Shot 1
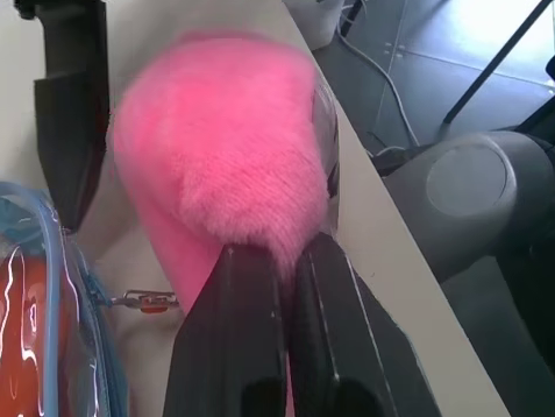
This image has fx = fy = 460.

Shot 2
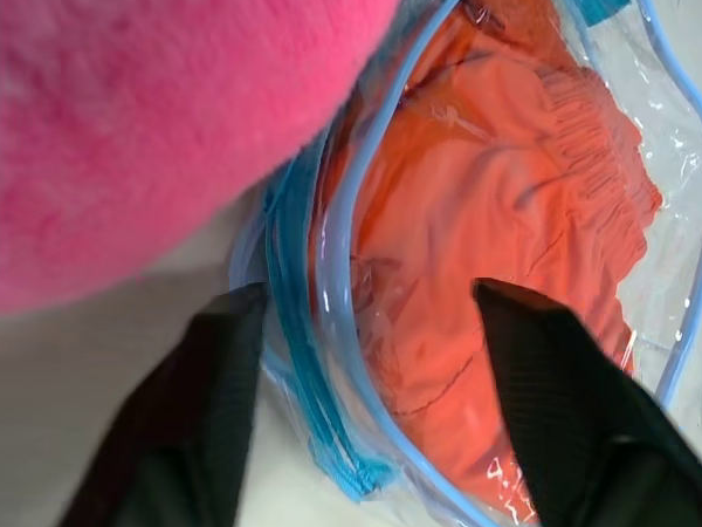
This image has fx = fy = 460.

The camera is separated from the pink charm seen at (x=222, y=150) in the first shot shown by 8.7 centimetres.
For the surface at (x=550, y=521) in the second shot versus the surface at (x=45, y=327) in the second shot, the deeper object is the surface at (x=45, y=327) in the second shot.
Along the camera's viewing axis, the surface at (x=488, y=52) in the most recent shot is 13.5 centimetres out.
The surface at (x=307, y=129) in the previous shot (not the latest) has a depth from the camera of 9.4 centimetres.
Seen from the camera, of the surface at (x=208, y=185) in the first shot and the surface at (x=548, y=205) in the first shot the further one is the surface at (x=548, y=205) in the first shot.
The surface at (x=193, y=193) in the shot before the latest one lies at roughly 8.5 centimetres from the camera.
